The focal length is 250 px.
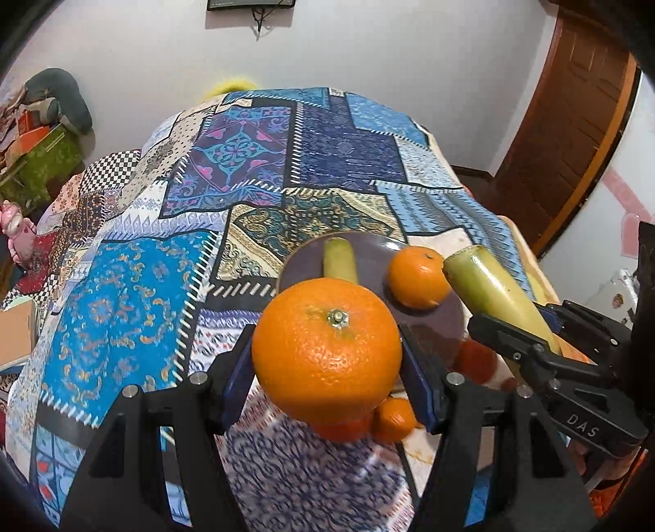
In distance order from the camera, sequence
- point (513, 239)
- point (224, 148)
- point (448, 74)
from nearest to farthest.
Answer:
1. point (513, 239)
2. point (224, 148)
3. point (448, 74)

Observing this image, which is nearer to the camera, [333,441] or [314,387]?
[314,387]

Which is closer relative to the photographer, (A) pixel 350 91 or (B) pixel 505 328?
(B) pixel 505 328

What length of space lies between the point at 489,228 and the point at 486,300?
0.824 feet

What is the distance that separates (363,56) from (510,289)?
143.0cm

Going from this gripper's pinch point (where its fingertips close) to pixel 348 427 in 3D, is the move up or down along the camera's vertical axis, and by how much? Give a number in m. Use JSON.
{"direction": "down", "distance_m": 0.070}

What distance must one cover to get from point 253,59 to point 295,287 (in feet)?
4.37

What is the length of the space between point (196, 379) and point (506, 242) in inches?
15.61

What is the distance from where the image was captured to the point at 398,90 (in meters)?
1.21

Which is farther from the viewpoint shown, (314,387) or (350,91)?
(350,91)

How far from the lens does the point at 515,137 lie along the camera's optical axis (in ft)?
4.89

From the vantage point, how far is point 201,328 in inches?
8.02

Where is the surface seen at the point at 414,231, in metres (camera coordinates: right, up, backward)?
(0.120, 0.046, -0.336)

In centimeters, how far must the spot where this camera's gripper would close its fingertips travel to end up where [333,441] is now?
9.0

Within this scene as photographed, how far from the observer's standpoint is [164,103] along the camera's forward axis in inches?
35.06

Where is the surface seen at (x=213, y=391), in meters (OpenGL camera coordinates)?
(-0.038, -0.042, -0.069)

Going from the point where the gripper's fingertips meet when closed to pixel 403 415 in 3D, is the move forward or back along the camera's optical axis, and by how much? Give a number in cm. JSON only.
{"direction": "forward", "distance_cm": 2.2}

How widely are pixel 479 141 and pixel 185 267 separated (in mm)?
2211

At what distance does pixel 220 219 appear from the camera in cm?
31.4

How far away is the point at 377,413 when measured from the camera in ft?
0.52

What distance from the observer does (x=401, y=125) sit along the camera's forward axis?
0.53 meters

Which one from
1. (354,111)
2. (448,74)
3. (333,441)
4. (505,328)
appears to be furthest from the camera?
(448,74)

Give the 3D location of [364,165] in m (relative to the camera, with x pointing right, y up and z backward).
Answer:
(0.064, 0.179, -0.430)

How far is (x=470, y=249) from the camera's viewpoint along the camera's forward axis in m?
0.14

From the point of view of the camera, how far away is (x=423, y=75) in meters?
1.13

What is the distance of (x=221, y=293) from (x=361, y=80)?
1405 mm

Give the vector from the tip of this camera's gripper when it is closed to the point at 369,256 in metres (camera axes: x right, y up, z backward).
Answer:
(0.047, 0.044, -0.161)
